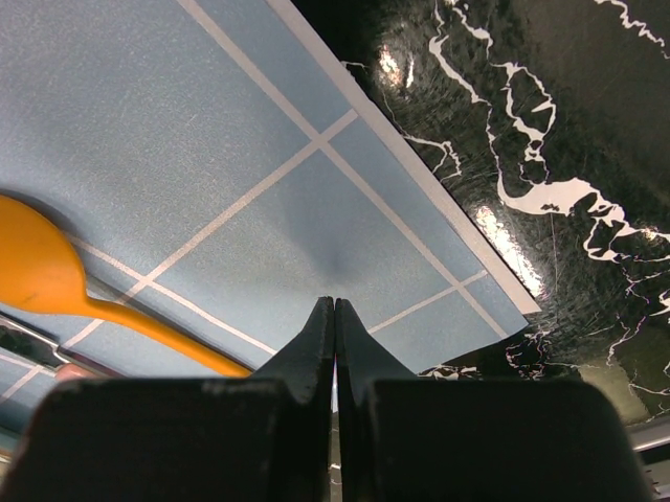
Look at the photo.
(1) Camera distance of the spot at column 440, row 215?
Solution: 13.7 cm
(2) Estimate depth: the spot at column 21, row 220.
Solution: 11.9 cm
(3) Okay, how far behind the spot at column 150, row 117 does the spot at column 581, row 303 sit?
Solution: 7.0 cm
